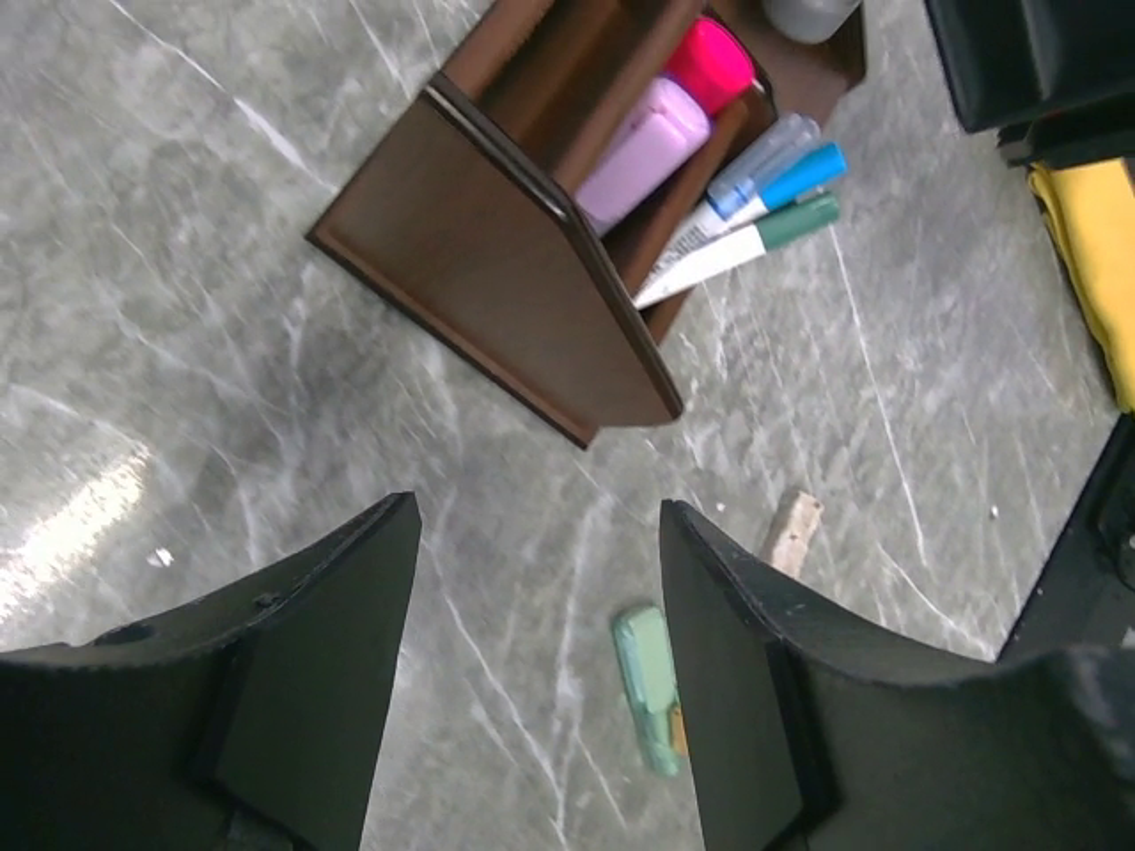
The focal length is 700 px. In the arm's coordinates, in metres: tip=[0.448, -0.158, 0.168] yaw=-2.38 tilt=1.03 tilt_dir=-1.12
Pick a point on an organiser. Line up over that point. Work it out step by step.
Organiser: at (458, 222)
Spot straight below the gripper: (384, 495)
Gap right in the image ≈ -0.004 m
Gap up in the image ≈ 0.080 m
Image right, in the arm's axes = (cos(yaw), sin(yaw)) = (cos(-2.38), sin(-2.38)) = (-0.724, -0.690)
Image up, in the arm's axes = (-sin(yaw), cos(yaw)) = (0.690, -0.724)
Move = gap right · image right + gap up · image up = -0.004 · (-0.724, -0.690) + 0.080 · (0.690, -0.724) = (0.058, -0.055) m
New position = tip + move = (0.448, -0.158) + (0.058, -0.055) = (0.506, -0.213) m
Distance to move = √(0.058² + (-0.055)²) = 0.080 m
Lined up before moving (within 0.02 m)? 0.080 ≥ 0.02, so no
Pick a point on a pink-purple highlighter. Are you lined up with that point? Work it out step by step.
Pink-purple highlighter: at (667, 124)
Spot straight below the gripper: (384, 495)
Gap right in the image ≈ 0.051 m
Gap up in the image ≈ 0.112 m
Image right, in the arm's axes = (cos(yaw), sin(yaw)) = (cos(-2.38), sin(-2.38)) = (-0.724, -0.690)
Image up, in the arm's axes = (-sin(yaw), cos(yaw)) = (0.690, -0.724)
Move = gap right · image right + gap up · image up = 0.051 · (-0.724, -0.690) + 0.112 · (0.690, -0.724) = (0.040, -0.116) m
New position = tip + move = (0.448, -0.158) + (0.040, -0.116) = (0.488, -0.274) m
Distance to move = √(0.040² + (-0.116)²) = 0.123 m
Lined up (within 0.02 m)? 0.123 ≥ 0.02, so no
